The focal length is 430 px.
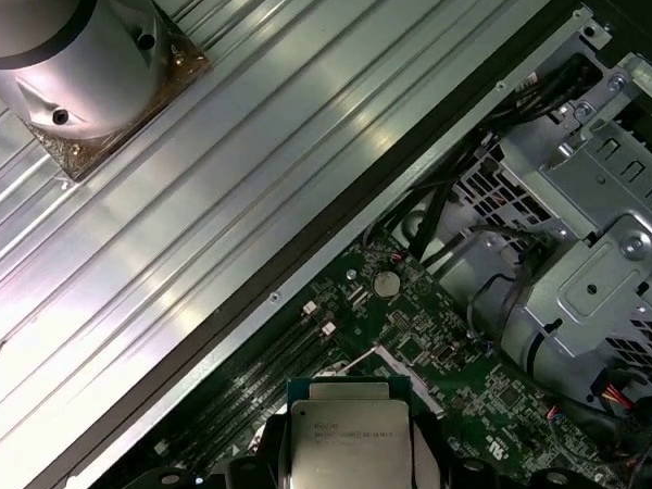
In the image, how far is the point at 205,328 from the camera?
0.181m

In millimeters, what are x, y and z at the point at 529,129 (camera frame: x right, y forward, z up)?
(122, 260, 69)

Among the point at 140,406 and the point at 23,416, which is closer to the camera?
the point at 140,406

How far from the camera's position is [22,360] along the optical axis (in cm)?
36.0

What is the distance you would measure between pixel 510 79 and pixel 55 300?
38.0 cm

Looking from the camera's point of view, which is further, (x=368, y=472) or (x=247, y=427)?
(x=247, y=427)

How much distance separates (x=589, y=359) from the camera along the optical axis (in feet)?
1.096

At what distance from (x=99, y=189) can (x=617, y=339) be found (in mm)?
429

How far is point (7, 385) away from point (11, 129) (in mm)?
226

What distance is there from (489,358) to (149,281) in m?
0.282

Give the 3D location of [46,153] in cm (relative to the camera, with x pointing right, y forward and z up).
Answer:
(-25.0, 37.7, 8.1)

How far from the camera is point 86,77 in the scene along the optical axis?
311 millimetres

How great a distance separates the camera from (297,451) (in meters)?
0.151

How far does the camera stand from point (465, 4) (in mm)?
387

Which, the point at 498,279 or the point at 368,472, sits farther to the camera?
the point at 498,279

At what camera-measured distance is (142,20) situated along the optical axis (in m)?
0.345

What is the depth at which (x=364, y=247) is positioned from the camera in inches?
12.93

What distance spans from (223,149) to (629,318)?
32.7 cm

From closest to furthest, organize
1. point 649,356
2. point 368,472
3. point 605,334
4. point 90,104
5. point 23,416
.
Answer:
point 368,472 → point 605,334 → point 649,356 → point 90,104 → point 23,416

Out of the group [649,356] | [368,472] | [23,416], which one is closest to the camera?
[368,472]

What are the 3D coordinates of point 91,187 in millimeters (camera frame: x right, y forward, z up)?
(-205, 370, 50)

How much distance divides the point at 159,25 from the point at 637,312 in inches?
16.05

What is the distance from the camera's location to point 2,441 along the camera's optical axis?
35.5 cm
